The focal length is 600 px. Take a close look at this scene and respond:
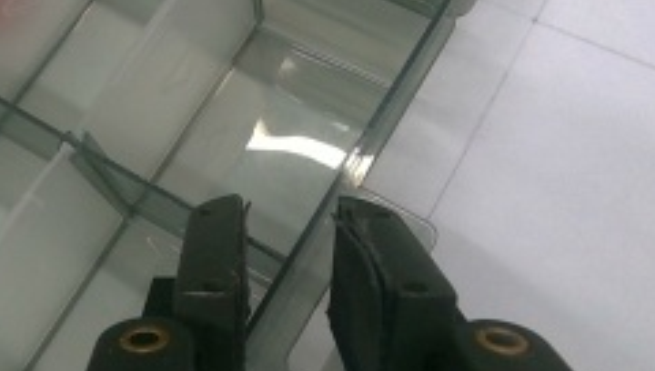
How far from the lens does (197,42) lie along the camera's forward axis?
0.455 feet

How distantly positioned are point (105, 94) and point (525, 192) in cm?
10.1

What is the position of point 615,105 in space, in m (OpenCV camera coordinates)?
(0.071, -0.020, 0.162)

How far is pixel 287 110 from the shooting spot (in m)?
0.158

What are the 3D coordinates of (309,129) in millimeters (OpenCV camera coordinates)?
(-5, -14, 157)

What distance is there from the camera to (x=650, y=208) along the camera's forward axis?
0.501ft

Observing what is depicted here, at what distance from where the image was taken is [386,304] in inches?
2.96

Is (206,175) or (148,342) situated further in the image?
(206,175)

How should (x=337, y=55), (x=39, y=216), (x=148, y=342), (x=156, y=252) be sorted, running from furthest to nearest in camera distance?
(x=337, y=55) → (x=156, y=252) → (x=39, y=216) → (x=148, y=342)

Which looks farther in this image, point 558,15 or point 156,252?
point 558,15

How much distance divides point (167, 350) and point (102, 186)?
6.9cm

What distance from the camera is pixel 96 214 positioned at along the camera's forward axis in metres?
0.129

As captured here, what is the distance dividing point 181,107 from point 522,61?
8.9cm

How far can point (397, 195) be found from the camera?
0.498ft

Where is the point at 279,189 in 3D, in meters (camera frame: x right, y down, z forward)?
(-0.012, 0.001, 0.150)

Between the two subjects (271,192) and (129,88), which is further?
(271,192)

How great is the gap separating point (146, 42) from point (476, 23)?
9.3 centimetres

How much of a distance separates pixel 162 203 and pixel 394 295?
2.19 inches

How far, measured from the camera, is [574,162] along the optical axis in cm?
15.6

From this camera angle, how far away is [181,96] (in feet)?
0.472

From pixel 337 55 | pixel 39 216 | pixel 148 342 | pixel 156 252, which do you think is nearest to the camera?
pixel 148 342

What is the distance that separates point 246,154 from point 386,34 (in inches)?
1.97

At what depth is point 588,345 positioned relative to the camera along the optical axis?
14.1 cm
